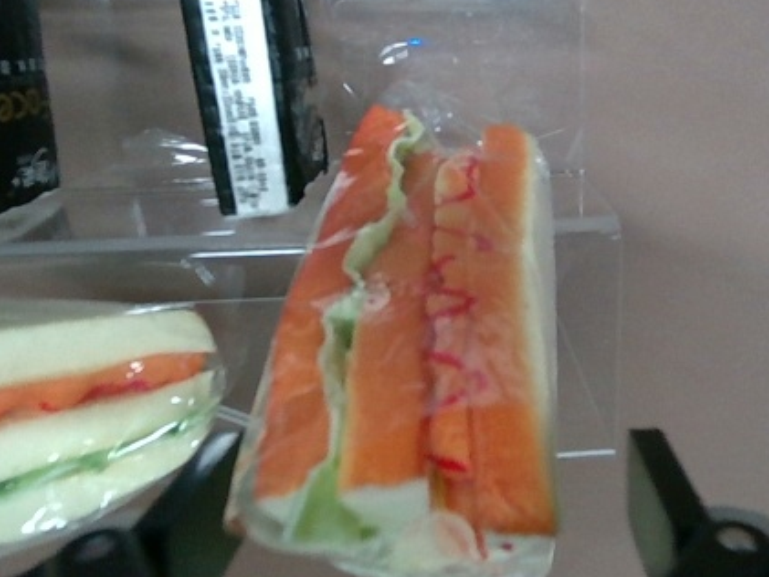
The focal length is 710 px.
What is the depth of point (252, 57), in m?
0.197
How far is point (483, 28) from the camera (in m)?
0.338
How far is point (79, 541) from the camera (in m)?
0.098
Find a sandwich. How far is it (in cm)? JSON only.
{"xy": [44, 409], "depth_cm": 16.6}
